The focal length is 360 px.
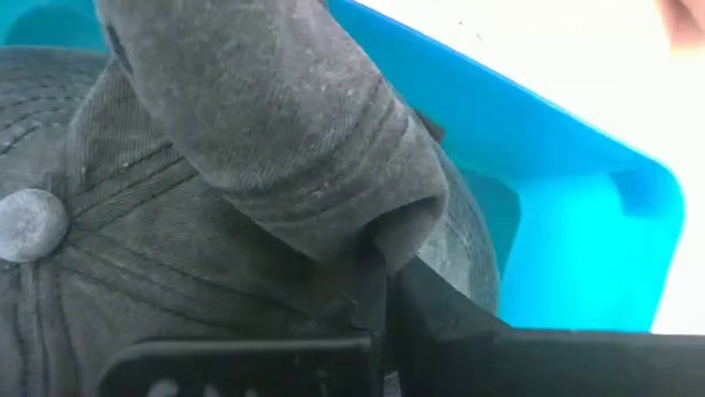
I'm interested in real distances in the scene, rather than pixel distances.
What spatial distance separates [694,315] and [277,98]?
0.882 ft

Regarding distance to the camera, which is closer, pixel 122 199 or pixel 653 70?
pixel 122 199

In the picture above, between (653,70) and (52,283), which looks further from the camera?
(653,70)

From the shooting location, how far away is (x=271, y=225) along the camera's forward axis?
0.091m

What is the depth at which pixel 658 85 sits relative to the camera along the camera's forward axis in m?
0.193

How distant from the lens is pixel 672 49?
19.4 cm

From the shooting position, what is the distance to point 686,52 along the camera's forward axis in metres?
0.196

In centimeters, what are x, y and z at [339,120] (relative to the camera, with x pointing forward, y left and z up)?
(8.0, 0.2, 1.8)

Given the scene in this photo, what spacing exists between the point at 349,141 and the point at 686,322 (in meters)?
0.248

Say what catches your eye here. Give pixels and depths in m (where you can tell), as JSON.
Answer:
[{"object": "blue bin", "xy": [551, 210]}, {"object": "dark grey hat", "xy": [364, 238], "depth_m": 0.093}]

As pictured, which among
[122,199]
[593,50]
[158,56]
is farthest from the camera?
[593,50]

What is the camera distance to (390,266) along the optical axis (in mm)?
87

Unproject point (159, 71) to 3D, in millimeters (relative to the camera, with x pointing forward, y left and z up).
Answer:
(74, 40, 27)

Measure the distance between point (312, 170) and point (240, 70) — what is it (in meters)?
0.026

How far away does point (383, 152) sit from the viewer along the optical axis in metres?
0.085

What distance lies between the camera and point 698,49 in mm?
197

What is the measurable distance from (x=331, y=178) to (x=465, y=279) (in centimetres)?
6.5

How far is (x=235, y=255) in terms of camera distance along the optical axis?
9.7cm
